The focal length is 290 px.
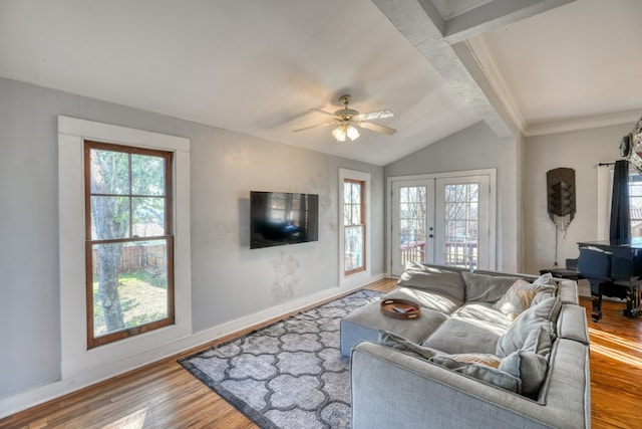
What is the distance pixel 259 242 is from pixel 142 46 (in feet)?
7.15

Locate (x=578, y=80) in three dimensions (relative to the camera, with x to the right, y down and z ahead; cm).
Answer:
(302, -157, 343)

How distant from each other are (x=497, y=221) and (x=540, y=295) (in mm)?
2662

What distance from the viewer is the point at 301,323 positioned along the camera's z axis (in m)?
3.59

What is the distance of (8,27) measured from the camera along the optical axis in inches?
68.2

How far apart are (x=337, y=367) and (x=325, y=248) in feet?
7.32

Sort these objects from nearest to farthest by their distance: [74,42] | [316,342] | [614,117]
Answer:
[74,42]
[316,342]
[614,117]

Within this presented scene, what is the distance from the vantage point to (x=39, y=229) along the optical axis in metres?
2.19

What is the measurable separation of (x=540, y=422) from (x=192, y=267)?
9.62 feet

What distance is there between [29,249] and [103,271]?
1.72ft

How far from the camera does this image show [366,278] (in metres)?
5.53

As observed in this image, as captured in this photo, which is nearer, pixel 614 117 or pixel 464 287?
pixel 464 287

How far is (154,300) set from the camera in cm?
286

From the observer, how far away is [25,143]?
2123 millimetres

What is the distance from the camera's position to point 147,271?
2.80 metres

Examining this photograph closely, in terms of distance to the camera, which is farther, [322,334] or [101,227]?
[322,334]

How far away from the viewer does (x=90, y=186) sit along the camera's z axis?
245 centimetres

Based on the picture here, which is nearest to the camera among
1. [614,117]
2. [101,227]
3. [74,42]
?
[74,42]

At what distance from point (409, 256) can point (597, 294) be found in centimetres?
273

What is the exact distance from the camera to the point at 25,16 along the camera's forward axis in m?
1.71

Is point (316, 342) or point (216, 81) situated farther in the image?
point (316, 342)

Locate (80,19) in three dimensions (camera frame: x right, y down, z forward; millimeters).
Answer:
(-1459, -1182, 1773)

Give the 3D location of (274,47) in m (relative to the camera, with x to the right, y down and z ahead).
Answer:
(-0.37, -1.31, 2.30)
